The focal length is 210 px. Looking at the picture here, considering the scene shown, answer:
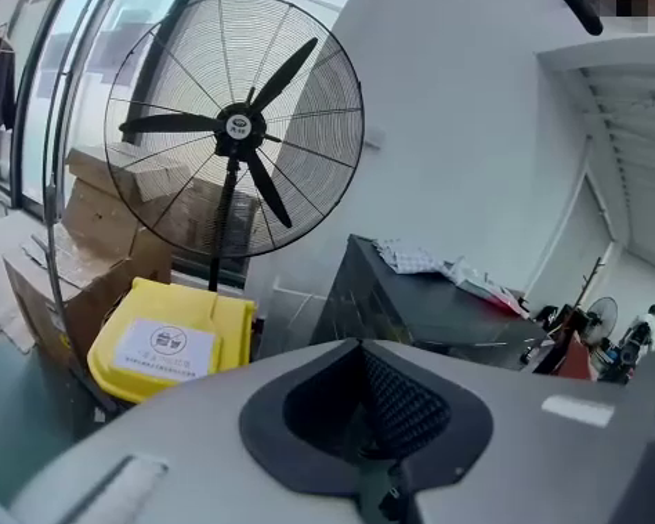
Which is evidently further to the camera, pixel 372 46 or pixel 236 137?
pixel 372 46

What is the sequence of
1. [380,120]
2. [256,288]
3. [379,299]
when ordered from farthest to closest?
1. [256,288]
2. [380,120]
3. [379,299]

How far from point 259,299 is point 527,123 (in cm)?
187.1

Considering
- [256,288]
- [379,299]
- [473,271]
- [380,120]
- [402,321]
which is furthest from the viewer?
[256,288]

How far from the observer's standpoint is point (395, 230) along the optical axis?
0.993m

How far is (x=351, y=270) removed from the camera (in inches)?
24.06

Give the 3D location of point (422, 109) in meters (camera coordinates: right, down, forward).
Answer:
(0.409, -0.682, 0.729)

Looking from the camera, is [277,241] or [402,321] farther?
[277,241]

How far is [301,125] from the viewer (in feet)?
1.828

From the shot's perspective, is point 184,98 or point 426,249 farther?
point 426,249

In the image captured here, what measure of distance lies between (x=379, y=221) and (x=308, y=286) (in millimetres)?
476

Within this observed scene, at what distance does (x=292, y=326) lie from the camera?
0.946 metres

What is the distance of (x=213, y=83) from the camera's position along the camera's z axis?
424 mm

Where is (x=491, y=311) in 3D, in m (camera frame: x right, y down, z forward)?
(0.436, 0.147, 0.460)

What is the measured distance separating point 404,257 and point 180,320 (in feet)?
2.012

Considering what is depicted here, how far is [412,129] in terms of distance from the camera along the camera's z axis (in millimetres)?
772

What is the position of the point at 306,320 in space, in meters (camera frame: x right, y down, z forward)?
(-0.098, 0.260, 0.932)

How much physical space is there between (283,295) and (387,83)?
3.273 ft

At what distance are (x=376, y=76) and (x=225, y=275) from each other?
4.676 ft

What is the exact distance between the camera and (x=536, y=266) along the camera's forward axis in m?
1.321

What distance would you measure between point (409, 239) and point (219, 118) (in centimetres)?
95.5

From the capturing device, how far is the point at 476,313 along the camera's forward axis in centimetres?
43.2

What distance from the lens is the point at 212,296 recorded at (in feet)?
2.039
